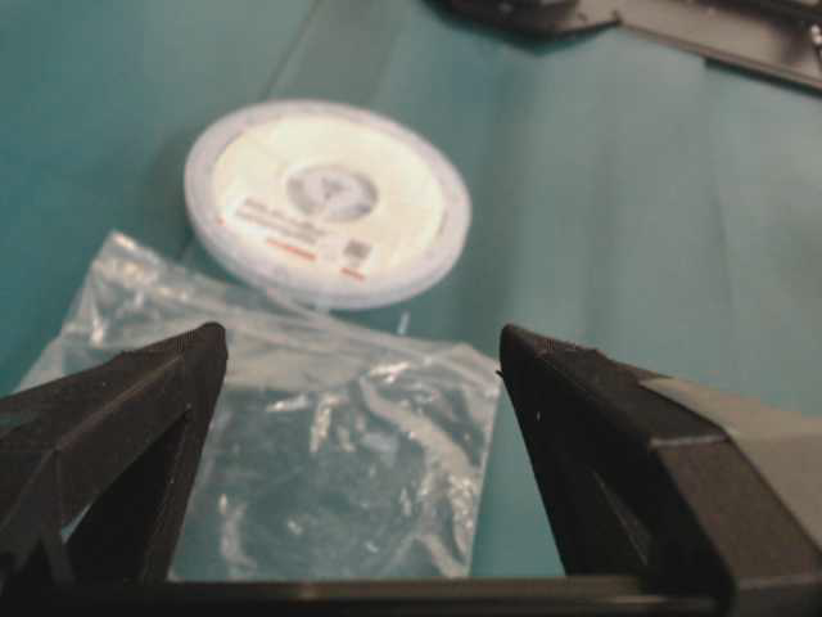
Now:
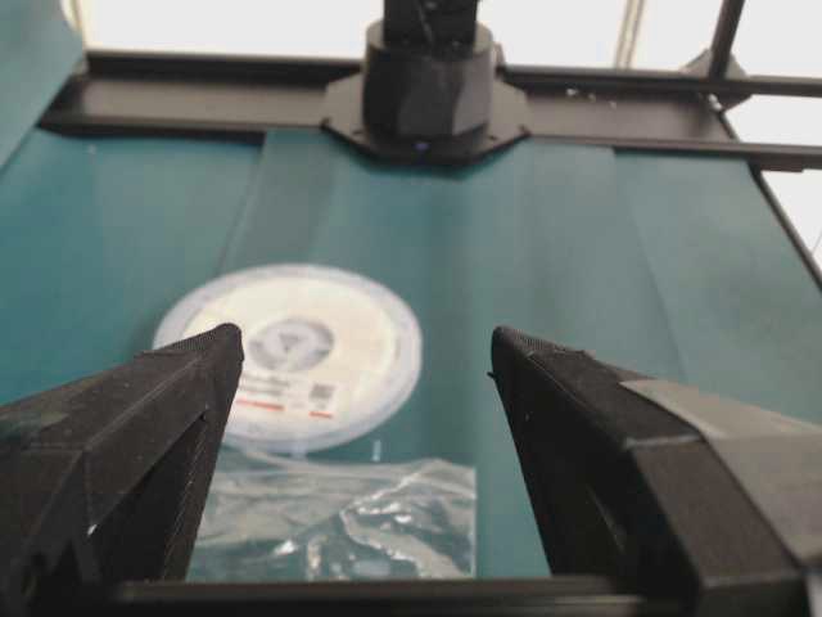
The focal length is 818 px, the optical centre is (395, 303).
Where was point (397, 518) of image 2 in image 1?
[416, 398]
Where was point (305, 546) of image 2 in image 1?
[315, 405]
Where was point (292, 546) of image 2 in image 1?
[303, 402]
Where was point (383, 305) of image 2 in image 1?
[436, 172]
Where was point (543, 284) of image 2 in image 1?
[606, 188]
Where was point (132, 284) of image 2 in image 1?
[173, 90]
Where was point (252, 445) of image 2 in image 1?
[275, 289]
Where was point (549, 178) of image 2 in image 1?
[631, 75]
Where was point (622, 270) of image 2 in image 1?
[690, 191]
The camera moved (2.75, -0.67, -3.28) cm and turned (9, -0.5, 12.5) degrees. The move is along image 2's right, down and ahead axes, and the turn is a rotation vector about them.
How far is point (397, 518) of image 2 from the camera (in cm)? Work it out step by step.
Match in image 1: (416, 398)
Lens distortion: small
Corrected for the turn = (416, 398) rotated by (-9, 0.5, -12.5) degrees = (459, 523)
Disparity in x = 459 - 397 = 62 px
Pixels from centre = 459 - 395 = 64 px
Depth = (focal length * move right - pixels from centre * move ahead) / disparity = (818 * 2.75 - 64 * (-3.28)) / 62 = (2249.5 - (-209.92)) / 62 = 2459.42 / 62 = 39.7 cm
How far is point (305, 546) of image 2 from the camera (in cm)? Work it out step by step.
Match in image 1: (315, 405)
Lens distortion: small
Corrected for the turn = (315, 405) rotated by (-9, 0.5, -12.5) degrees = (359, 553)
Disparity in x = 359 - 305 = 54 px
Pixels from centre = 359 - 395 = -36 px
Depth = (focal length * move right - pixels from centre * move ahead) / disparity = (818 * 2.75 - (-36) * (-3.28)) / 54 = (2249.5 - 118.08) / 54 = 2131.42 / 54 = 39.5 cm
